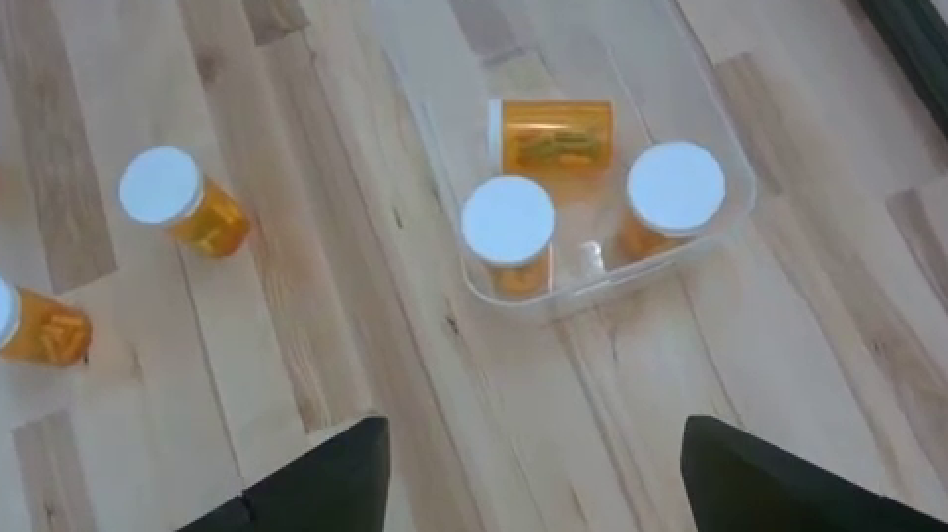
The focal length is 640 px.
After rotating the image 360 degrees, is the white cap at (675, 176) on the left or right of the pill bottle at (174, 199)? right
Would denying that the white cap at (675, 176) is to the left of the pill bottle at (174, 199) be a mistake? no
